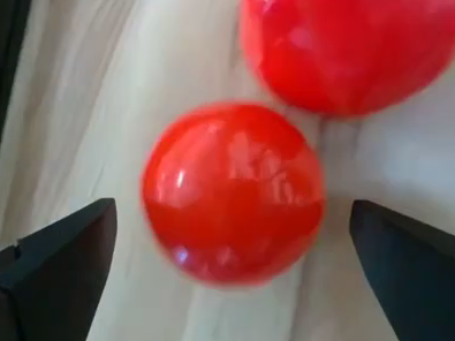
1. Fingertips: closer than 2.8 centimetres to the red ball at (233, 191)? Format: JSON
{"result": true}
